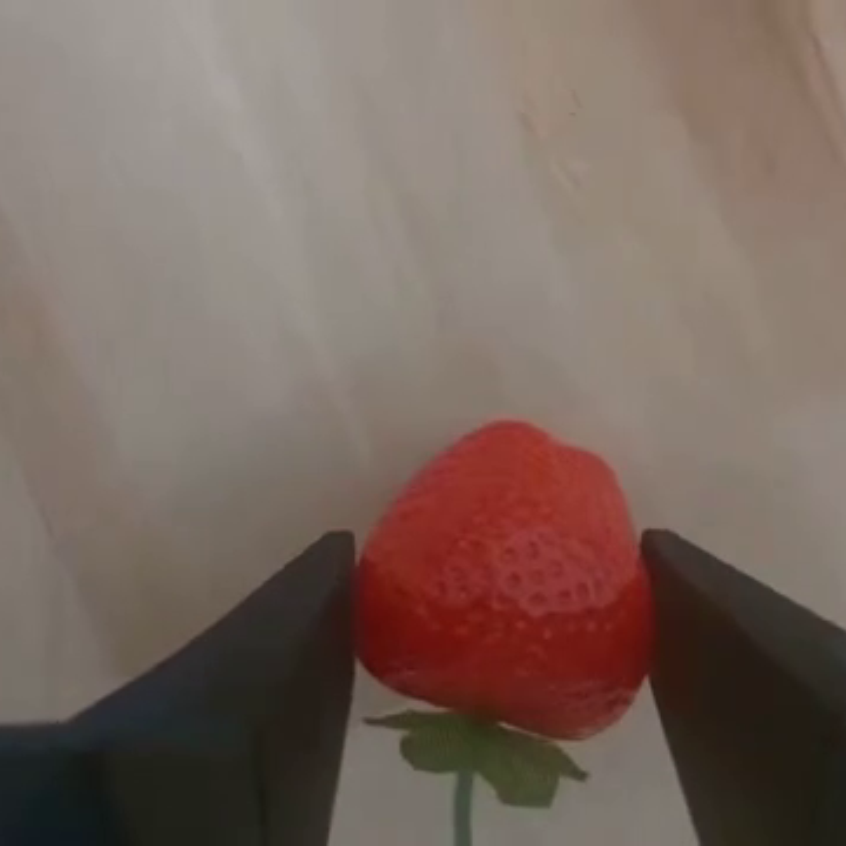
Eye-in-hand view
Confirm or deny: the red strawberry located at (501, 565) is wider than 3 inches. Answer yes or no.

no

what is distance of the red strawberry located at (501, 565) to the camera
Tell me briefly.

3.5 inches.

